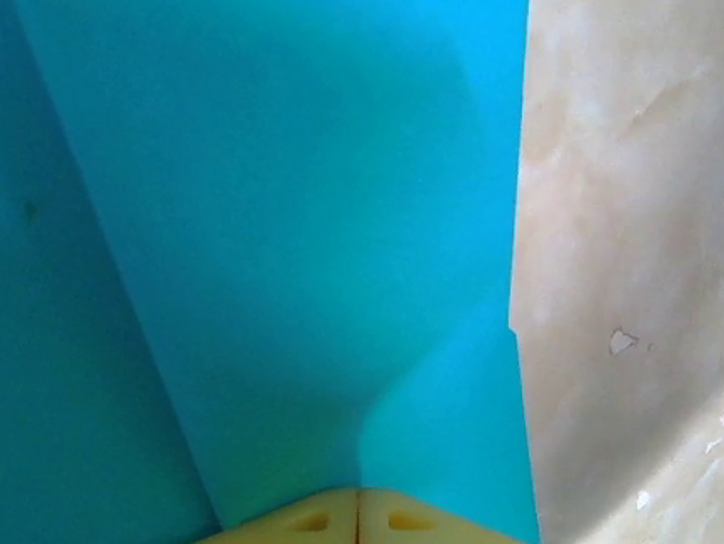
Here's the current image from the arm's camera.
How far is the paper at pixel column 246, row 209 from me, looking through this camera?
0.070 metres
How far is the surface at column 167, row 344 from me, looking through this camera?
0.068 metres
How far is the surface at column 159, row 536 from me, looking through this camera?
0.073 metres
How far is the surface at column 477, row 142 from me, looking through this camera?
0.091 metres
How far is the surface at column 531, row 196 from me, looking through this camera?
0.103 metres
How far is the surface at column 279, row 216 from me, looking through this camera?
0.073 metres
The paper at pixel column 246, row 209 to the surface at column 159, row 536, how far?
0.038 metres
